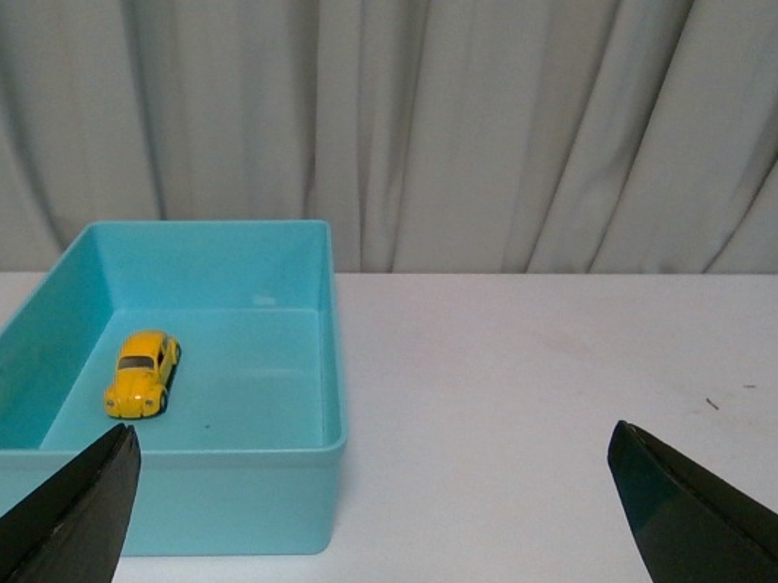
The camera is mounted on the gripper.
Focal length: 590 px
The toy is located 389 mm from the end effector's fingertips.
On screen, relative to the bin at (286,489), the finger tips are higher.
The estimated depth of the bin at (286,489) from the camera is 329 mm.
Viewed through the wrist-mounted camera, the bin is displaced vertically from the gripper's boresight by 185 mm down.
